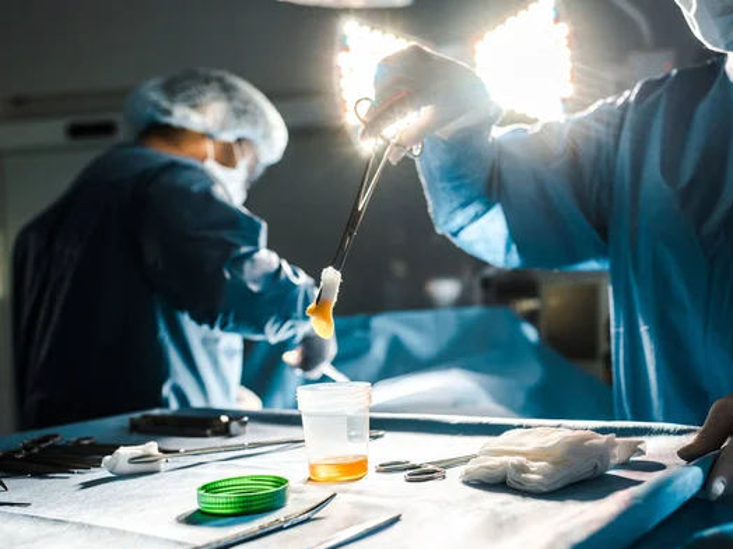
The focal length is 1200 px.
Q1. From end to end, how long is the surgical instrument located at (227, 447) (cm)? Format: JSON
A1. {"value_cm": 24.6}

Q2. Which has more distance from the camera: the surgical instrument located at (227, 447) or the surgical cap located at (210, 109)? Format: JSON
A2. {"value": "surgical cap"}

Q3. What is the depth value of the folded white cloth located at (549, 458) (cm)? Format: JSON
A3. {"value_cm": 101.2}

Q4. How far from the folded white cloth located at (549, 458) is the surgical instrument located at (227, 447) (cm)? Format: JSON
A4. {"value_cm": 37.9}

